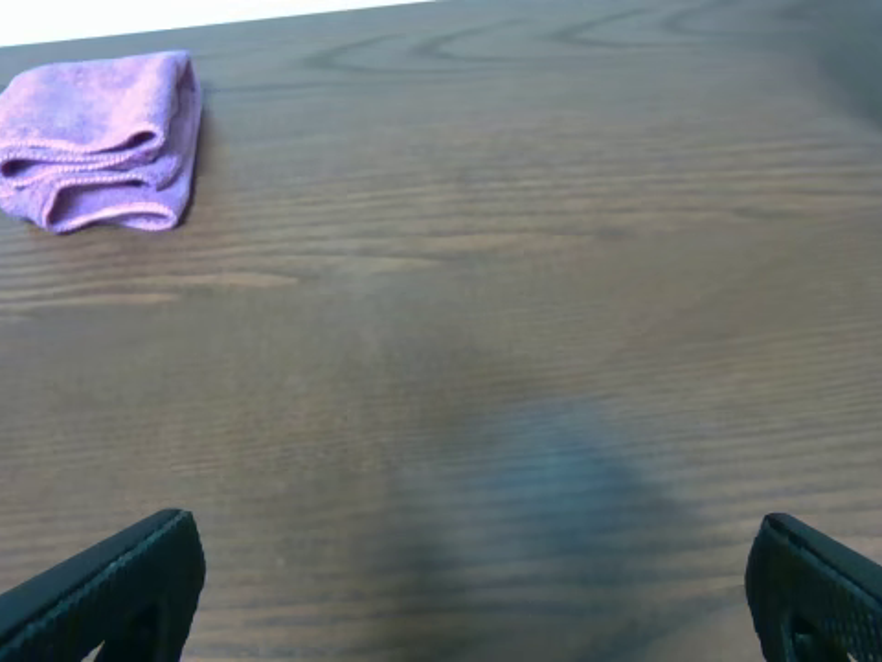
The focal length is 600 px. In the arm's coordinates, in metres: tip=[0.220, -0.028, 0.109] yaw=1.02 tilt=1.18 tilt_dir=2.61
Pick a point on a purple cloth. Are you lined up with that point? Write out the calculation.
Purple cloth: at (87, 131)
Where the gripper would land if it went straight down: below the picture
Gap right in the picture ≈ -0.219 m
Gap up in the picture ≈ 0.265 m
Picture right, in the arm's axes = (cos(yaw), sin(yaw)) = (cos(1.02), sin(1.02)) = (0.523, 0.852)
Picture up, in the arm's axes = (-sin(yaw), cos(yaw)) = (-0.852, 0.523)
Move = gap right × picture right + gap up × picture up = -0.219 × (0.523, 0.852) + 0.265 × (-0.852, 0.523) = (-0.340, -0.048) m
New position = tip + move = (0.220, -0.028) + (-0.340, -0.048) = (-0.120, -0.076) m
Length of the move = √((-0.340)² + (-0.048)²) = 0.343 m
Lined up (within 0.02 m)? 0.343 ≥ 0.02, so no
